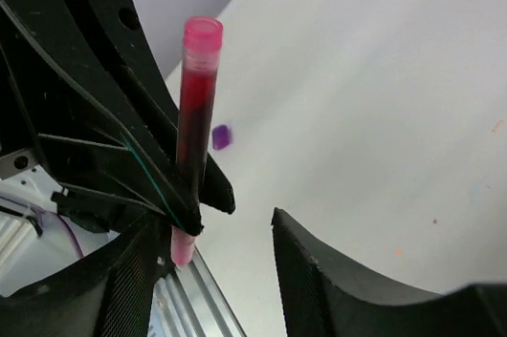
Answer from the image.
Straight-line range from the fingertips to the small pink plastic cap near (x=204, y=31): 8.1 cm.
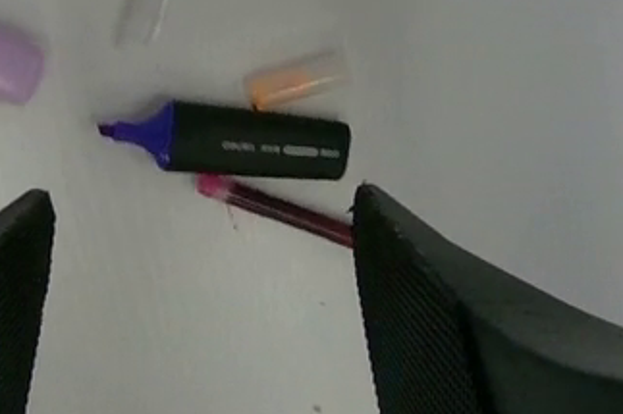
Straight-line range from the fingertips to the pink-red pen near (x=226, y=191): 15.1 cm.
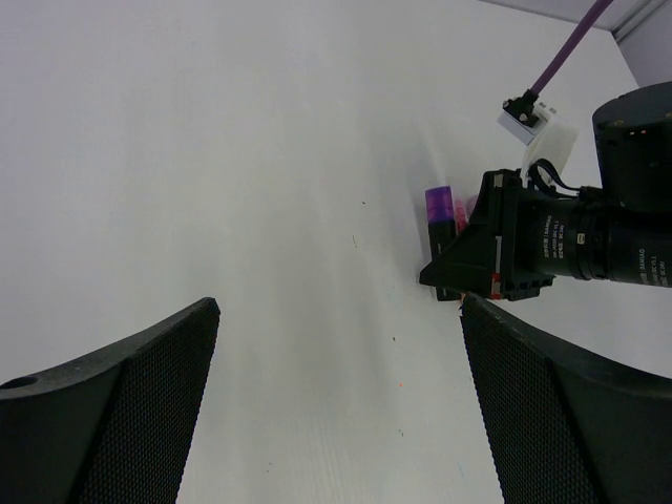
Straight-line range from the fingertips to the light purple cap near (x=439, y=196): 29.3 cm.
